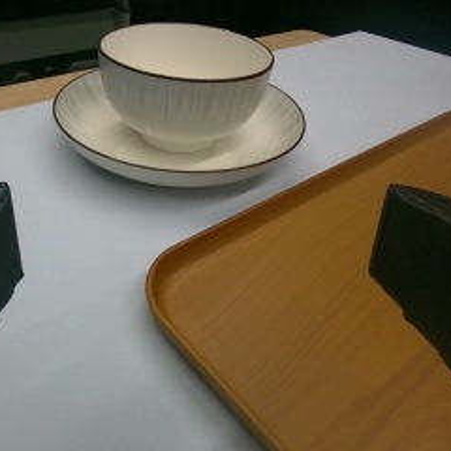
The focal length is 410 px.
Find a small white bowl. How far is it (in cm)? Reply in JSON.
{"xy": [155, 79], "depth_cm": 22.9}
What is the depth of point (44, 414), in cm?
15.3
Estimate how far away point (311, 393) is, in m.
0.16
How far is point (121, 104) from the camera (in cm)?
25.7
